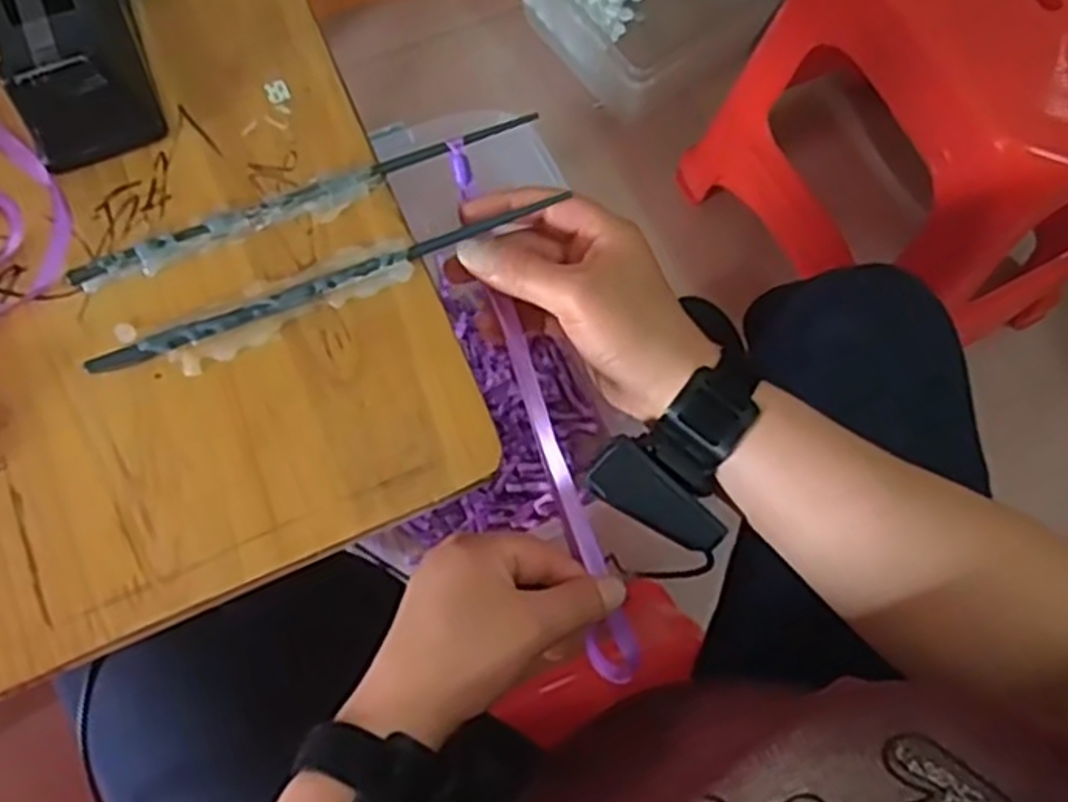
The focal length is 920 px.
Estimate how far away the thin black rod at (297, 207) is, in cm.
44.9
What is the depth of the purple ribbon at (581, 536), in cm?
46.8
